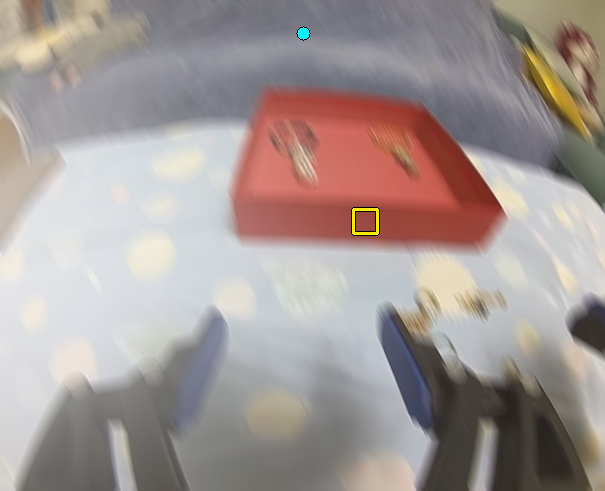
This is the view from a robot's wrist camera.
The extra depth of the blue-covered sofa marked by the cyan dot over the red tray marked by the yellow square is six hundred twenty-one millimetres.
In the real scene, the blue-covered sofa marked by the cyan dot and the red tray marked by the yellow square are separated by one thousand millimetres, point to point.
